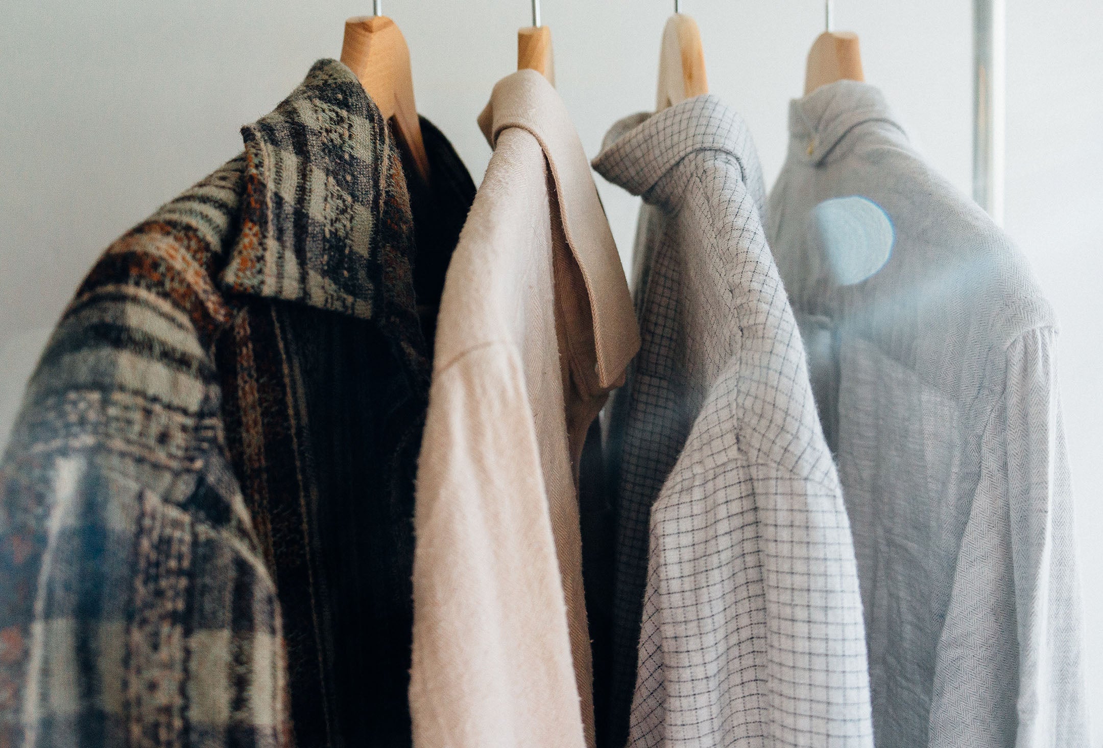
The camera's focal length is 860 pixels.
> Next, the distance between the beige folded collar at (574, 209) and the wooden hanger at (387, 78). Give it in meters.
0.138 m
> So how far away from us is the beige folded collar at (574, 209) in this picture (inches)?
18.3 in
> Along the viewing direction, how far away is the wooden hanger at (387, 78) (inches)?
19.5 in
